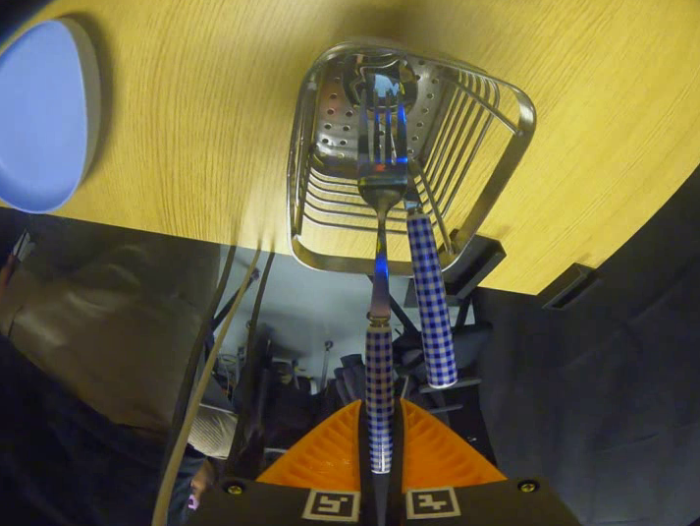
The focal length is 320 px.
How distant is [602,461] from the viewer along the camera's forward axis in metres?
0.439

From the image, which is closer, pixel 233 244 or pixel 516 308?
pixel 233 244

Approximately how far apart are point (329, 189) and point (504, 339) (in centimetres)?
93.0

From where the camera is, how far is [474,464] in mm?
75

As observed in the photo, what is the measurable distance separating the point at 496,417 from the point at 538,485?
1028mm

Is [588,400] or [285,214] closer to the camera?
[285,214]

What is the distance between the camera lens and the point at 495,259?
284 mm

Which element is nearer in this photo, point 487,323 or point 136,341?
point 136,341

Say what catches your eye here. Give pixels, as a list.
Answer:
- checkered-handled fork (381, 205)

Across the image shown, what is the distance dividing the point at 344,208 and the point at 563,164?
186mm

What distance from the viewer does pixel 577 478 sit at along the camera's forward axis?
47.6 centimetres

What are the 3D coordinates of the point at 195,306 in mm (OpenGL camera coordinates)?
(-233, -71, -442)

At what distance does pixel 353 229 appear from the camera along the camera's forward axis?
0.277 metres

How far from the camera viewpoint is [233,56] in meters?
0.149

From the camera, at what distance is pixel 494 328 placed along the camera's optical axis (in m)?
0.991

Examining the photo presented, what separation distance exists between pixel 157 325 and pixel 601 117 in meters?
0.531

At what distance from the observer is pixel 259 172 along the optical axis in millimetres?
228

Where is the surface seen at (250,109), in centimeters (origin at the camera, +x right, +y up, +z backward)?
(-6.8, 11.5, -18.3)
